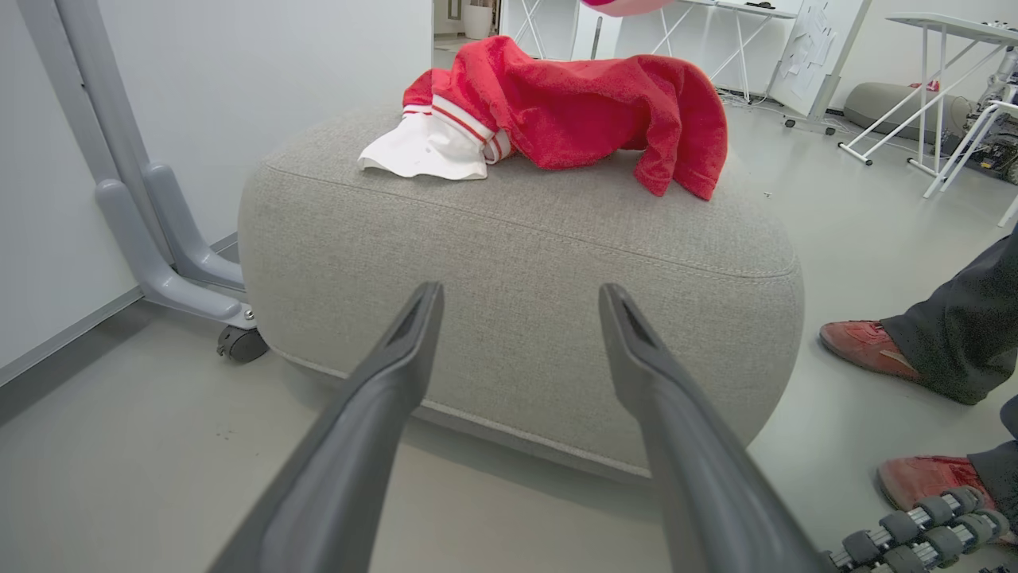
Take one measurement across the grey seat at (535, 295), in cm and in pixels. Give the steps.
True size ≈ 51.3 cm
Edge pixels: (240, 248), (799, 338)
Apparent size = √((799 - 240)² + (338 - 248)²) = 566 px
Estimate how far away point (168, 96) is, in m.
0.528
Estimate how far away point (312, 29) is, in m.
0.752
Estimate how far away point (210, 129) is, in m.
0.603
